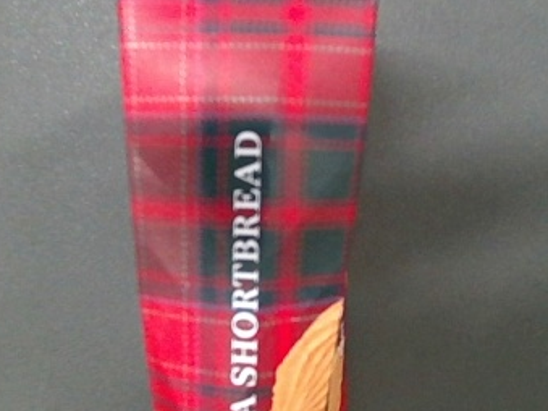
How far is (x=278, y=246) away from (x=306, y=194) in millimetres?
10

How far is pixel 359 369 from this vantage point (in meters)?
0.208

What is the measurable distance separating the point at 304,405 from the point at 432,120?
0.109 metres

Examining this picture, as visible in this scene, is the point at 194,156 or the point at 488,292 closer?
the point at 194,156

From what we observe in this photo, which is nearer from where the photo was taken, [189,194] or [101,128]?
[189,194]

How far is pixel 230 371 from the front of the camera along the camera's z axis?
114mm

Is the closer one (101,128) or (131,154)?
(131,154)

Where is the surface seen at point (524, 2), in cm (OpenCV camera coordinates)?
(7.5, -6.0, 18.8)

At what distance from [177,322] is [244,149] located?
35 mm

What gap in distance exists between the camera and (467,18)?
0.189 m

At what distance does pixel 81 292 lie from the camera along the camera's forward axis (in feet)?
0.677

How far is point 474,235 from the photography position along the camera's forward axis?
0.199 meters

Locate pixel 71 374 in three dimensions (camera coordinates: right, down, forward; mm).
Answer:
(-68, 57, 211)

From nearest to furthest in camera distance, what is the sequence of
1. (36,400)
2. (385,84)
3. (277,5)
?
(277,5)
(385,84)
(36,400)

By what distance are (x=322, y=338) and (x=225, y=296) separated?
0.020m

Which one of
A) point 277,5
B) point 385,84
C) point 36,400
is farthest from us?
point 36,400

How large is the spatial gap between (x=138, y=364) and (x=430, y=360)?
9.8 cm

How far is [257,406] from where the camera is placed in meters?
0.116

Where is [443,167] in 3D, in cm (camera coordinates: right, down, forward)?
(5.3, -1.2, 19.6)

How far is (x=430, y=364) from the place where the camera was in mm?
207

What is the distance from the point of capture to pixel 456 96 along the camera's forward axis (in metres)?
0.193

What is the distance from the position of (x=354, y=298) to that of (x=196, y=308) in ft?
0.333

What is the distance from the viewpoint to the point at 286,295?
4.39 inches
